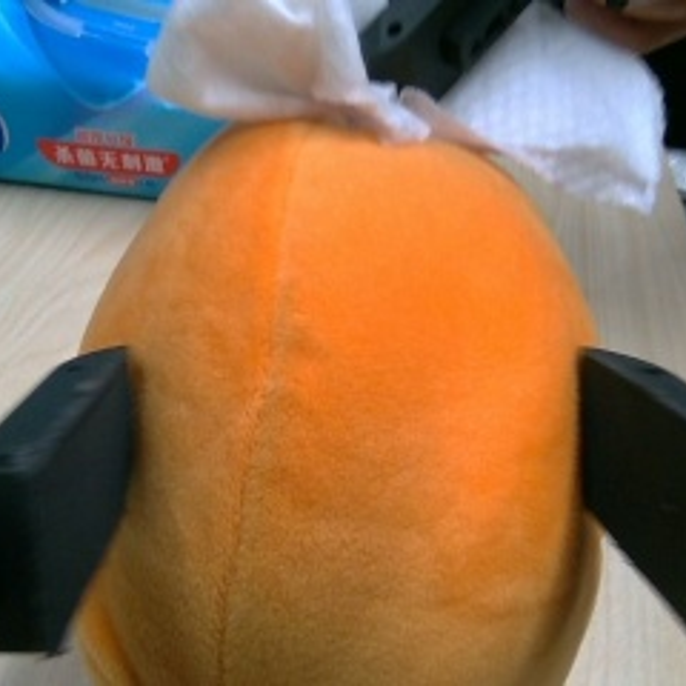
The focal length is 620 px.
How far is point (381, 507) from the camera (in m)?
0.074
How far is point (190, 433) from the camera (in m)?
0.079
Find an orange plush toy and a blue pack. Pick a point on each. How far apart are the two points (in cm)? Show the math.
Orange plush toy: at (335, 415), depth: about 7.5 cm
Blue pack: at (35, 107), depth: about 24.6 cm
Gap across the image: about 14.9 cm
Depth gap = 24.6 - 7.5 = 17.1 cm
Distance = sqrt(gap across the image^2 + depth gap^2) = sqrt(14.9^2 + 17.1^2) = 22.7 cm
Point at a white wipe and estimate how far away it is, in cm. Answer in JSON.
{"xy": [292, 58], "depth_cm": 10.7}
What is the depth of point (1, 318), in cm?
22.8
